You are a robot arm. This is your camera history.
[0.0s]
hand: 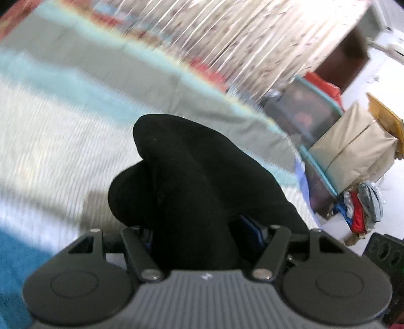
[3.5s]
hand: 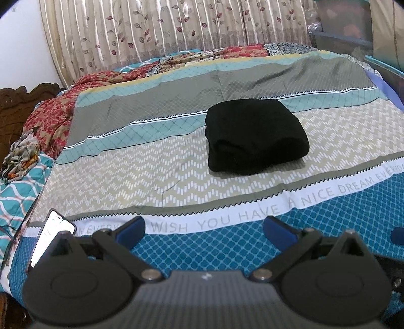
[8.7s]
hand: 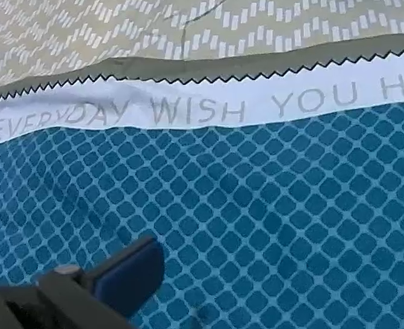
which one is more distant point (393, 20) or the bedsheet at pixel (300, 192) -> Point (393, 20) is deeper.
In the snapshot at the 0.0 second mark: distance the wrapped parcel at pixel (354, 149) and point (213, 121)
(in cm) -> Roughly 71.9 cm.
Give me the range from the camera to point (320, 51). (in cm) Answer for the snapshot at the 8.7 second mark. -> Point (320, 51) sits about 28.0 cm away.
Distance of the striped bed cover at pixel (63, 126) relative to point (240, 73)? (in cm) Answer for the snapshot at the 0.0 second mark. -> Approximately 129.7 cm.
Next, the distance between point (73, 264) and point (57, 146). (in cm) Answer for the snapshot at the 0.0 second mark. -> I get 27.9 cm.
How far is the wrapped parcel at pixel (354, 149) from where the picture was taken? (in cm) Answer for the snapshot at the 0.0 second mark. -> 71.8 cm.
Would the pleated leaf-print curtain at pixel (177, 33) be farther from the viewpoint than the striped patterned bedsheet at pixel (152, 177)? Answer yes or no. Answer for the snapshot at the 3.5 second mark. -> Yes.
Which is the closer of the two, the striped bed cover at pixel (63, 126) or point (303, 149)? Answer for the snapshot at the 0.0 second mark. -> Looks like the striped bed cover at pixel (63, 126).
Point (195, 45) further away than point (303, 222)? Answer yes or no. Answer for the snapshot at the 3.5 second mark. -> Yes.
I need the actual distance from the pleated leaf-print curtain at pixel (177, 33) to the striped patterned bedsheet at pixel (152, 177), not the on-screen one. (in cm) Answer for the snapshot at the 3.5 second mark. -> 111.3 cm or so.
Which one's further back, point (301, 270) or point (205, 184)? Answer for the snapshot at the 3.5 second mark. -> Point (205, 184).
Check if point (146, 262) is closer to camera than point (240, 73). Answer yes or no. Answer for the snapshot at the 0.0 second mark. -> Yes.
